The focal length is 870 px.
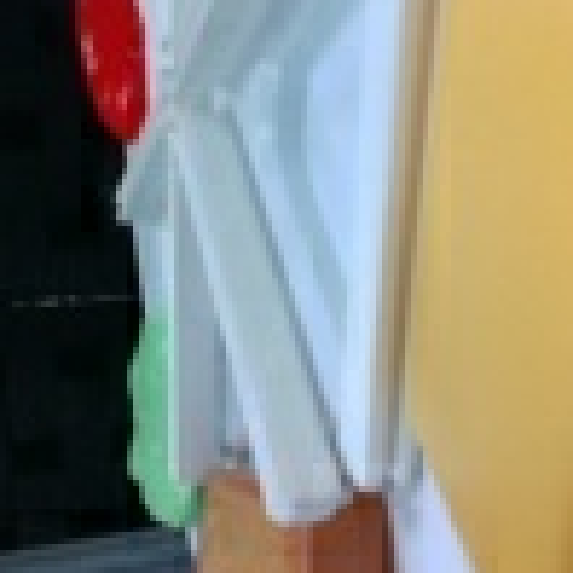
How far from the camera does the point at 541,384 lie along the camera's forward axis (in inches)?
2.87

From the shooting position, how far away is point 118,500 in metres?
0.709

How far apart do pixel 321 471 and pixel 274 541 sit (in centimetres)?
2.7

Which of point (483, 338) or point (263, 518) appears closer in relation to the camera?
point (483, 338)

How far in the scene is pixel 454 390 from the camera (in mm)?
96

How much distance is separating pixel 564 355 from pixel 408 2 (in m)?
0.048

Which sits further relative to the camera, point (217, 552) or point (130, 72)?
point (130, 72)

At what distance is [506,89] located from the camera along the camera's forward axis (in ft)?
0.265

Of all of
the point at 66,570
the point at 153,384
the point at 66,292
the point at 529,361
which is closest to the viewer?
the point at 529,361

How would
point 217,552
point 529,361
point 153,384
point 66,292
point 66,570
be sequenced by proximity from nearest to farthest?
point 529,361 < point 217,552 < point 153,384 < point 66,570 < point 66,292

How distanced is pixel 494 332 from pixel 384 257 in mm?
27

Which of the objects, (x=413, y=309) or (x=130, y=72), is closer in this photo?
(x=413, y=309)

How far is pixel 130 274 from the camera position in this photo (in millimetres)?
659

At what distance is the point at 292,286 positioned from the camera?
0.474 ft

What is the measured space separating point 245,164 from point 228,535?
74mm

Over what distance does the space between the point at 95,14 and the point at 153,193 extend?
0.302 feet

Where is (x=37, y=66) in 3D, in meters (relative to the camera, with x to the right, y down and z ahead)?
(-0.159, -0.140, 0.582)

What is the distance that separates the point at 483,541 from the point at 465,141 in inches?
1.60

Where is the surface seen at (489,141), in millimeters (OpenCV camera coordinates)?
(20, -14, 85)

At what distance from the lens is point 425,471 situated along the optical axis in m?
0.120

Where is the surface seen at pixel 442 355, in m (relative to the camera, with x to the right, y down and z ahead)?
(0.018, 0.008, 0.099)

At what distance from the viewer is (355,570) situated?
0.131m

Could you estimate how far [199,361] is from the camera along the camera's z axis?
0.195 metres
